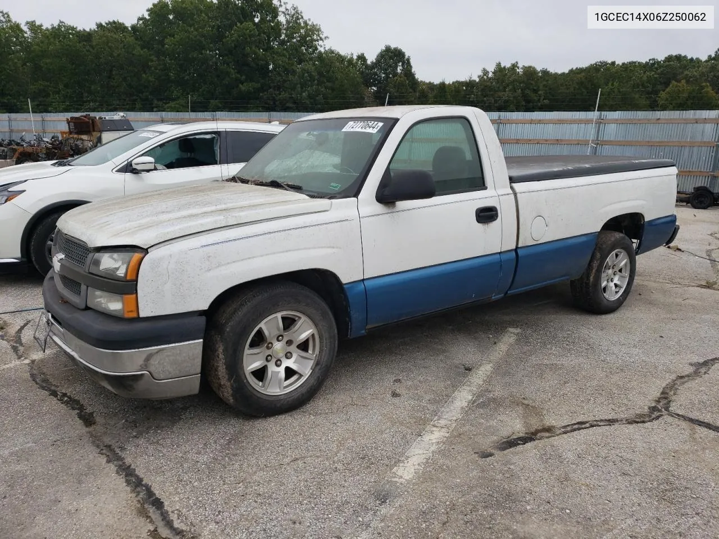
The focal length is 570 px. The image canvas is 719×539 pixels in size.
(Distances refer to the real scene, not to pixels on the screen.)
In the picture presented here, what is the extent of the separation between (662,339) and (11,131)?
3436 cm

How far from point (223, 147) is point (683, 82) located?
51494 millimetres

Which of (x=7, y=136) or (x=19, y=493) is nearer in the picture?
(x=19, y=493)

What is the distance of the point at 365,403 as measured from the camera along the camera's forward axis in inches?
144

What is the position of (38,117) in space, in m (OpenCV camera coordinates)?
(-16.91, -8.03, 29.97)

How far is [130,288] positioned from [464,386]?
227 centimetres

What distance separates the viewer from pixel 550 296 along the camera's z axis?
6.07 m

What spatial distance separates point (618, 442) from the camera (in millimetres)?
3211

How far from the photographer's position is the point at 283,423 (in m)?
3.38

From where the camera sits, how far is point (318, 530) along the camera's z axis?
2.48m

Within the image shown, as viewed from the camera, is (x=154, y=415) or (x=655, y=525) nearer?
(x=655, y=525)

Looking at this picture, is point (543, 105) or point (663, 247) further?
point (543, 105)

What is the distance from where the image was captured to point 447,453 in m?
3.08

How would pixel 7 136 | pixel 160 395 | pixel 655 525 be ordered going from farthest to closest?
pixel 7 136 → pixel 160 395 → pixel 655 525

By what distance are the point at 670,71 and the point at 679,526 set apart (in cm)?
7424

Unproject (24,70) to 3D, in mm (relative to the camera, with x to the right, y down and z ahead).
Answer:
(-33599, -19968, 57062)

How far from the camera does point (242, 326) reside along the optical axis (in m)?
3.12

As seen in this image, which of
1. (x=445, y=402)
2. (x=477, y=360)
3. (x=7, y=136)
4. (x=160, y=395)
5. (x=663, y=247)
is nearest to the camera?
(x=160, y=395)

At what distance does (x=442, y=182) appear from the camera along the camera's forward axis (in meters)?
4.07

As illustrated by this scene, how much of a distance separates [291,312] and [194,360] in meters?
0.61

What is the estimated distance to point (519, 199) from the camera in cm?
437

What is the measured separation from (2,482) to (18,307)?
311 cm

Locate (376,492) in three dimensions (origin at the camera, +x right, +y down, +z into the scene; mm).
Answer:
(83, 1074, 2744)
